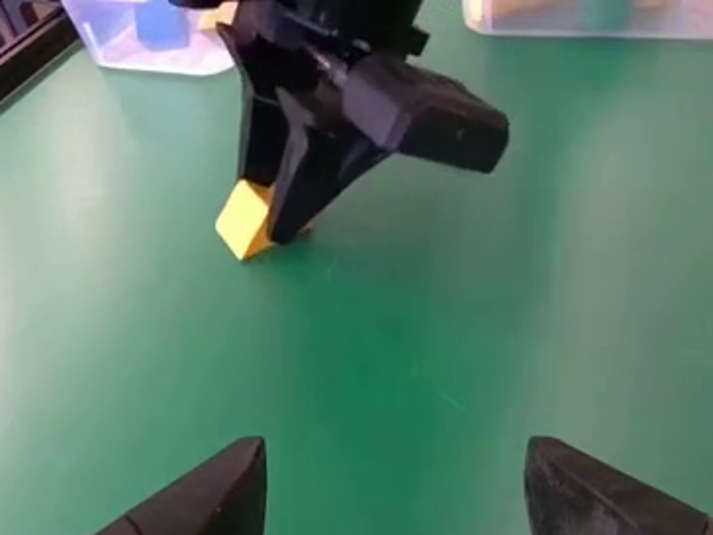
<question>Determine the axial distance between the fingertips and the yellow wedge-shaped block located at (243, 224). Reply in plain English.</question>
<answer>The remaining forward travel before the fingers are even with the yellow wedge-shaped block located at (243, 224) is 205 millimetres.</answer>
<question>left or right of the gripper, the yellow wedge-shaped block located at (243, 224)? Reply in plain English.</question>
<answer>With respect to the fingers, the yellow wedge-shaped block located at (243, 224) is located on the left.</answer>
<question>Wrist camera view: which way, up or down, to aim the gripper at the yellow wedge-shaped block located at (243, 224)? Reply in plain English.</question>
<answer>Aiming the end effector at the yellow wedge-shaped block located at (243, 224) requires, in the camera image, a move up.</answer>
